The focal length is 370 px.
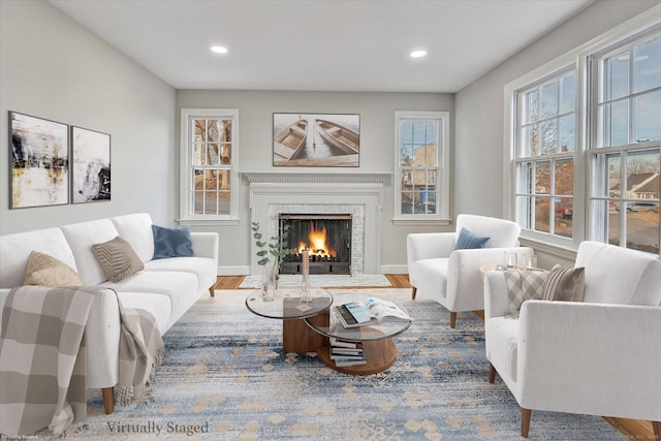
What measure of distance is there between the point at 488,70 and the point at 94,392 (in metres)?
4.69

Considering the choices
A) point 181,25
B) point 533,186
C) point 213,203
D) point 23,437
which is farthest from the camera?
point 213,203

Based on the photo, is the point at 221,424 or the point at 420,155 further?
the point at 420,155

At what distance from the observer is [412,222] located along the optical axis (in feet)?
17.5

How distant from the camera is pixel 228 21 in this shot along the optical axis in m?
3.04

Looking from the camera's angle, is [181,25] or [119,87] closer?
[181,25]

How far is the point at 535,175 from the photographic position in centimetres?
362

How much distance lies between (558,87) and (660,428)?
2.70 meters

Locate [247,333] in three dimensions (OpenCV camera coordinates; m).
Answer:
(-0.69, 0.93, 3.06)

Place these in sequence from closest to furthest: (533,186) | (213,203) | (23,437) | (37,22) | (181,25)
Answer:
(23,437)
(37,22)
(181,25)
(533,186)
(213,203)

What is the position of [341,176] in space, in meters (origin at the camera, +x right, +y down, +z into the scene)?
(0.15, -0.62, 5.14)

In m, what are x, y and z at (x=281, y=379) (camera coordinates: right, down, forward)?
(-0.31, 0.99, 2.31)

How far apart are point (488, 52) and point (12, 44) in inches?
154

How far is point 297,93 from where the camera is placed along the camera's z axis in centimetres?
512

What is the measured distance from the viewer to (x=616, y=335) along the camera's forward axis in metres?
1.63

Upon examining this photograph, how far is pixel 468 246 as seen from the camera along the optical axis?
11.4 feet

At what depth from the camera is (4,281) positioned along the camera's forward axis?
202 centimetres

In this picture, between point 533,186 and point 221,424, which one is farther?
point 533,186

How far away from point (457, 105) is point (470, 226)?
7.02 feet

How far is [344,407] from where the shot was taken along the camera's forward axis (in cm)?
201

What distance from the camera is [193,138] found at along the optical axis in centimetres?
522

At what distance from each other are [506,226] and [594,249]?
50.3 inches

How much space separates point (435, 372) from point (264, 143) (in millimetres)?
3804
